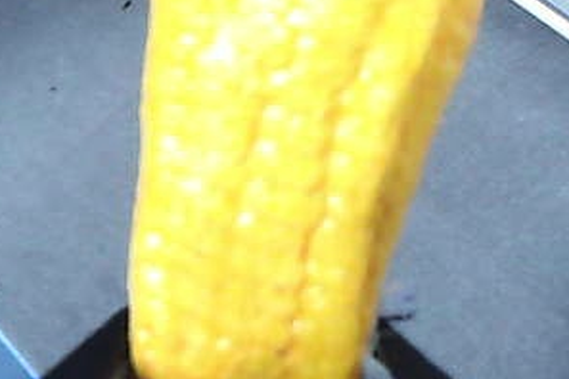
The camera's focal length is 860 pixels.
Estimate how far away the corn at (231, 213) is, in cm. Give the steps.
Real size: about 3.1 cm
Edge pixels: (134, 206), (399, 227)
Size in pixels = sqrt((399 - 134)^2 + (227 - 206)^2) = 266 px
Depth = focal length * real size / size in pixels = 860 * 3.1 / 266 = 10.0 cm
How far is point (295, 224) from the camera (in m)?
0.095
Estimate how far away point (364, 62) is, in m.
0.091
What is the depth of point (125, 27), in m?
0.434
